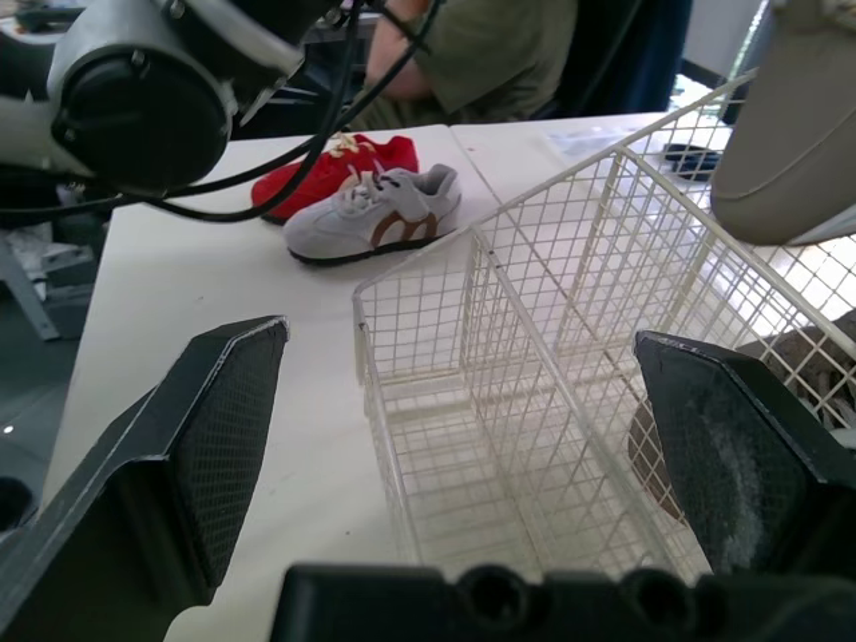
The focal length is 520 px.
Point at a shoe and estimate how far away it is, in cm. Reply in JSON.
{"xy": [396, 210], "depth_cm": 45.2}
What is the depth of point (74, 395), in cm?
35.0
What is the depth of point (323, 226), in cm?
43.7
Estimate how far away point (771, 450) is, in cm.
6.4
